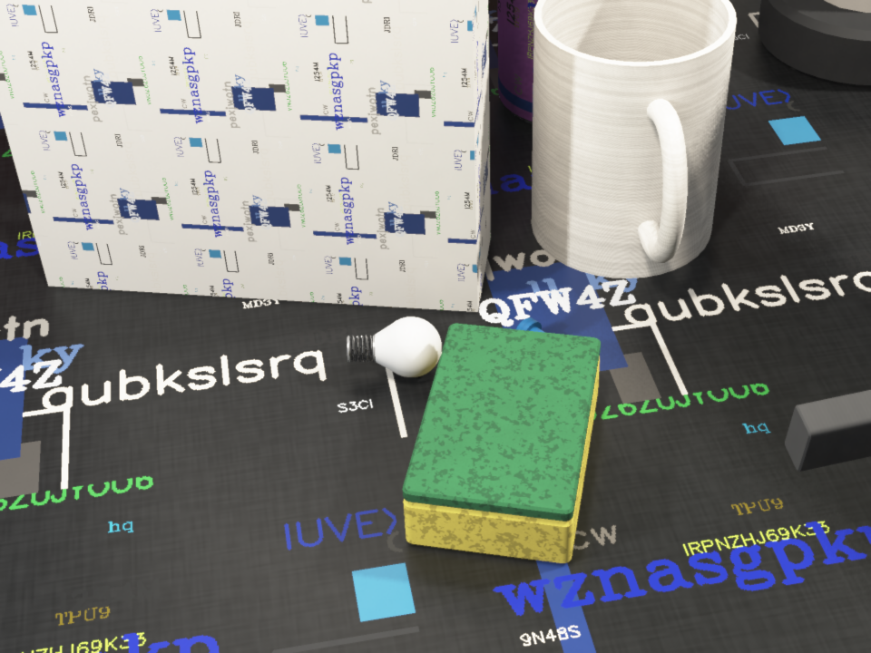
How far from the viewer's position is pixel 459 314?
63.9 centimetres

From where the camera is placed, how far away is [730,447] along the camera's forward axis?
0.57m

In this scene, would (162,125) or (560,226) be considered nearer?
(162,125)

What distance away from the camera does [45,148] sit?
24.02 inches

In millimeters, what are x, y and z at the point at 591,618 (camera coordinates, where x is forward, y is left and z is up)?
(508, -56, -106)

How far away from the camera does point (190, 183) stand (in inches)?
24.10

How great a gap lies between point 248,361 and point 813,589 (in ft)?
0.85

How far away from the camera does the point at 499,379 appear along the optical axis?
0.56 m

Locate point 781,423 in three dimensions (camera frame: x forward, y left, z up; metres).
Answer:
(0.579, -0.143, -0.040)

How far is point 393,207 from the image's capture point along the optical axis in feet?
1.99

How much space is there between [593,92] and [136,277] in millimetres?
227

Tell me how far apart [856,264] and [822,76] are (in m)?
0.16

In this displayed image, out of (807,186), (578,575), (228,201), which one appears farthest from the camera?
(807,186)

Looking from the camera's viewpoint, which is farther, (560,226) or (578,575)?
(560,226)

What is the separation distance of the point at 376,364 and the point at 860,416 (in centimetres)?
28.1

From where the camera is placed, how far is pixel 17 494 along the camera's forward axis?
564mm

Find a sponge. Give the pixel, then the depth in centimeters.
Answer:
(504, 443), 53.3 centimeters

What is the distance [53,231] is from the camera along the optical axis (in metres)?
0.64
